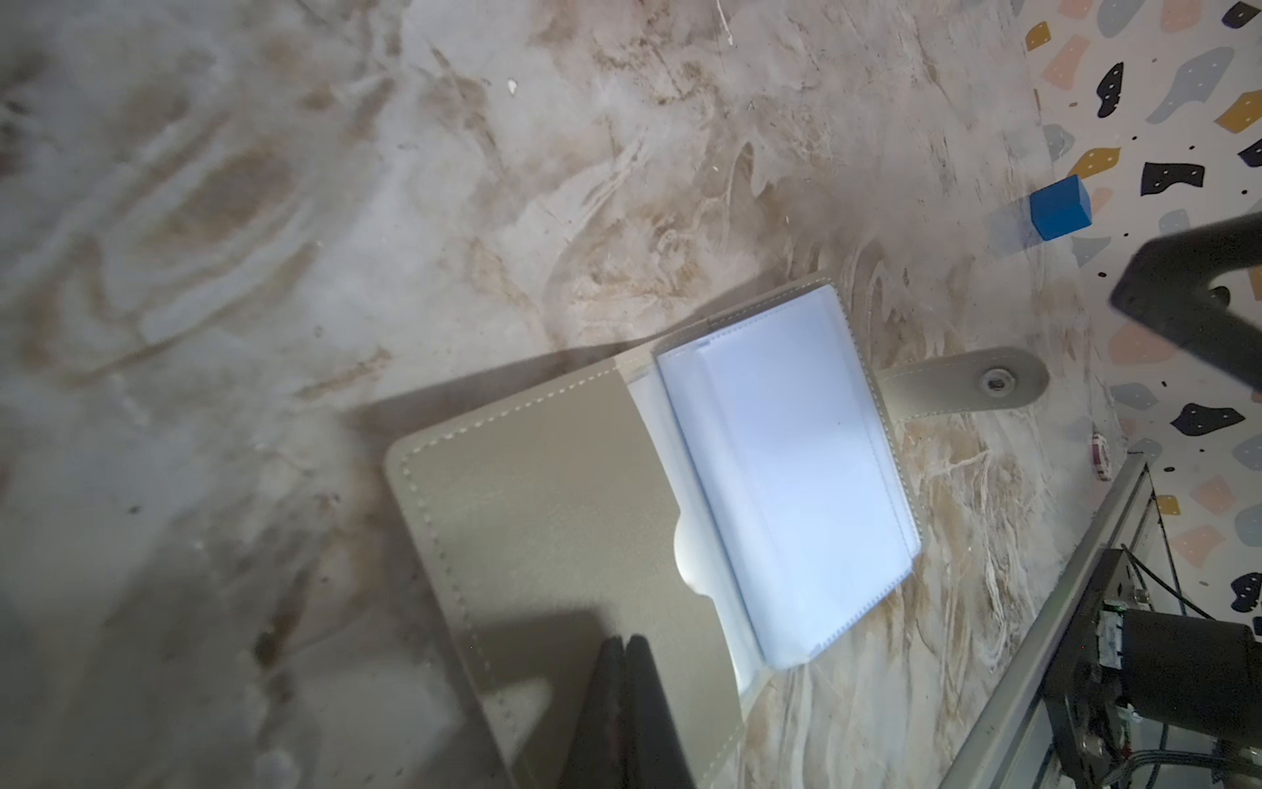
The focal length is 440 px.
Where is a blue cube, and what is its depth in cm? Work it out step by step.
Pixel: (1062, 201)
Opposite edges: (1051, 184), (1069, 232)
Span in pixels = sqrt((1069 - 1051)**2 + (232 - 184)**2) = 51 px
Physical span ~ 4.0 cm
Depth = focal length * physical span / span in pixels = 440 * 4.0 / 51 = 34.5 cm
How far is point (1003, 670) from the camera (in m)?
0.233
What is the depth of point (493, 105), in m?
0.117
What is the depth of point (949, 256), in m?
0.268
